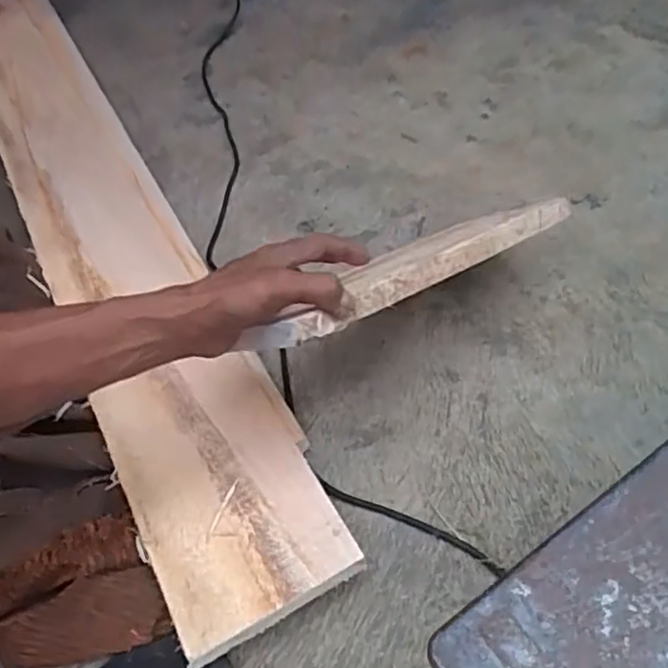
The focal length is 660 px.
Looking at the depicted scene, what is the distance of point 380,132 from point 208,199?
0.257 m

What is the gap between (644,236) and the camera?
2.328 feet

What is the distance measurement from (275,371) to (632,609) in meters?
0.465

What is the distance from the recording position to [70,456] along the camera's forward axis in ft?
2.046

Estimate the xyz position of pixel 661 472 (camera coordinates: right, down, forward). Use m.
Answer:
(0.149, 0.063, 0.295)

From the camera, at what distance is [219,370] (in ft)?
2.091

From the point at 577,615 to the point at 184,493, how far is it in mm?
374

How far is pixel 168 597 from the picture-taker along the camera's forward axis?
50.2 cm

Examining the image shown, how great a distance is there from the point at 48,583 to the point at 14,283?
0.322 m

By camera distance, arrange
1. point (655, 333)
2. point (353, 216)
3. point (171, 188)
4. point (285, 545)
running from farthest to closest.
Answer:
point (171, 188), point (353, 216), point (655, 333), point (285, 545)

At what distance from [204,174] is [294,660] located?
626mm

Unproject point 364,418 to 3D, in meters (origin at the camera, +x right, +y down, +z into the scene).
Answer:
(0.029, 0.082, 0.632)

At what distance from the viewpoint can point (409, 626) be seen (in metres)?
0.504

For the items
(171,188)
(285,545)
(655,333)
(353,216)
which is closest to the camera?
(285,545)

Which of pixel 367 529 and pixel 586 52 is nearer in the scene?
pixel 367 529

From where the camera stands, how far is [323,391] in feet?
2.175

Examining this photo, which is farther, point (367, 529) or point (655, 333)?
point (655, 333)

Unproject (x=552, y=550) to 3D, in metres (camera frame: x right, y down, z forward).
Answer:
(0.095, 0.094, 0.282)

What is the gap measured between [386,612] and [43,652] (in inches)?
11.01

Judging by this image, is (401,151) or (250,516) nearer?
(250,516)

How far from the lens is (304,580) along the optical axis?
0.495 metres

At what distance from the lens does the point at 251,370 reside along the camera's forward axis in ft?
2.117

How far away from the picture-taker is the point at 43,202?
2.815 feet
